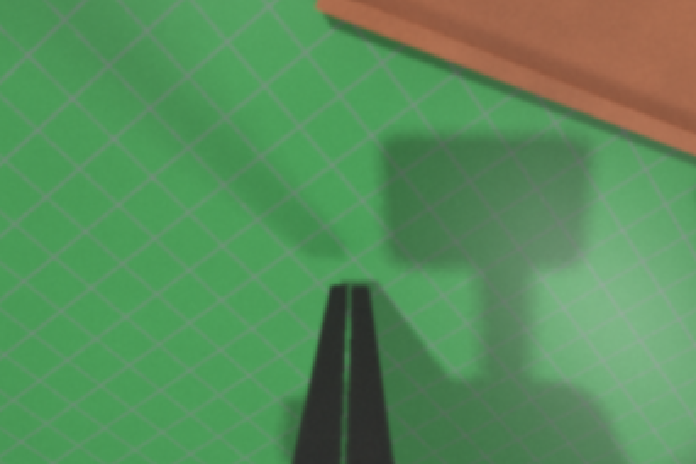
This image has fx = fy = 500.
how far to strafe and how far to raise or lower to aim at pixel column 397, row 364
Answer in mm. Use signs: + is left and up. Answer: -14, -33
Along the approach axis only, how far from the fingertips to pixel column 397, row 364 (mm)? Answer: 8
